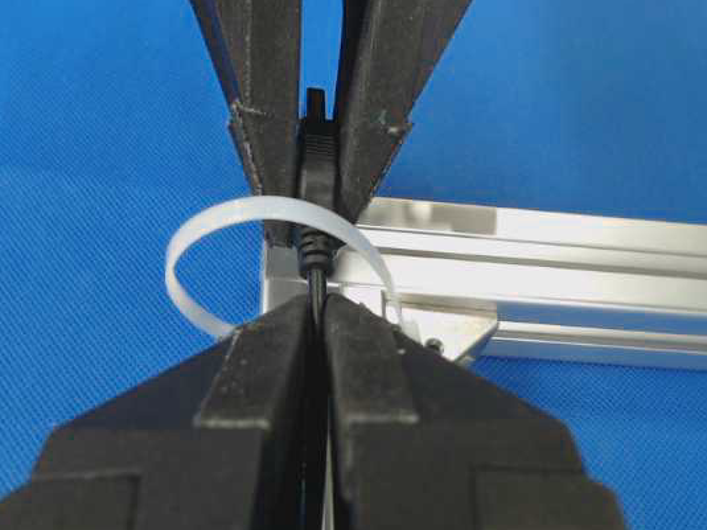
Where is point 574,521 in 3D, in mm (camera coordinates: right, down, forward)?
(20, 23, 78)

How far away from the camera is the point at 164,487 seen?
0.080m

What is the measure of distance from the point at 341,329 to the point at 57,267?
0.127m

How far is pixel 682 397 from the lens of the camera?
0.769 feet

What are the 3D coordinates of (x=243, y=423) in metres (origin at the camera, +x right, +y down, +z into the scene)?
(-0.012, 0.017, 0.093)

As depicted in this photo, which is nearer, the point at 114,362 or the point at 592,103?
the point at 114,362

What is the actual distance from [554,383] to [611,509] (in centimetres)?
15.4

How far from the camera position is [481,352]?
0.747 ft

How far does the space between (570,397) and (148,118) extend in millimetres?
149

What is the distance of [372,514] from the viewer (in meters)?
0.080

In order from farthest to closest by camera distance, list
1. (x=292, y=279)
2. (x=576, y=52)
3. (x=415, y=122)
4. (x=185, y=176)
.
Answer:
(x=576, y=52)
(x=415, y=122)
(x=185, y=176)
(x=292, y=279)

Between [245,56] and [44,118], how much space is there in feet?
0.491

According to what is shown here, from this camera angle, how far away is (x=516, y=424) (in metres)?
0.091

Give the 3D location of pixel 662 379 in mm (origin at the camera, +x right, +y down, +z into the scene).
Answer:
(84, 31, 237)

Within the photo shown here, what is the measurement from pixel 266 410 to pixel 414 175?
6.95 inches

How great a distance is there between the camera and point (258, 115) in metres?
0.136

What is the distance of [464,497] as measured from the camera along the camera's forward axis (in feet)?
0.263

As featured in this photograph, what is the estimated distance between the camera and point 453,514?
7.9 centimetres

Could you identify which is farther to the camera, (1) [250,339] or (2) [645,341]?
(2) [645,341]

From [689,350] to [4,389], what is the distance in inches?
6.87

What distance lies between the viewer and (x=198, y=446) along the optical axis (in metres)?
0.087

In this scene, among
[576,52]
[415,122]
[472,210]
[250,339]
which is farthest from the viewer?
[576,52]
